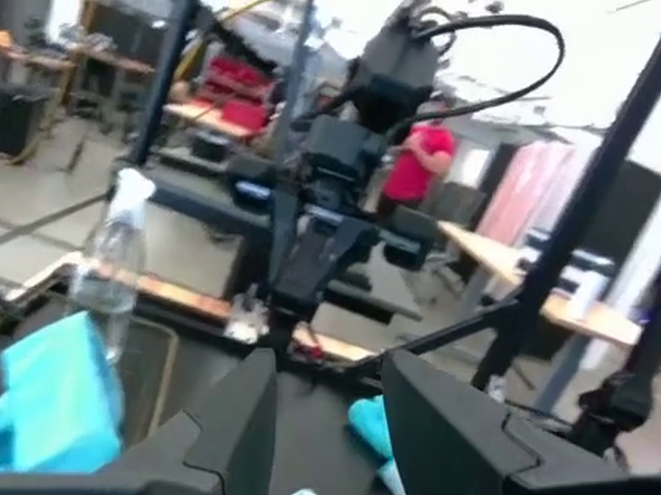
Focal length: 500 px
Getting the fingertips onto the turquoise towel at pixel (x=45, y=429) requires moving 8.6 inches left, 8.2 inches down and 10.3 inches forward.
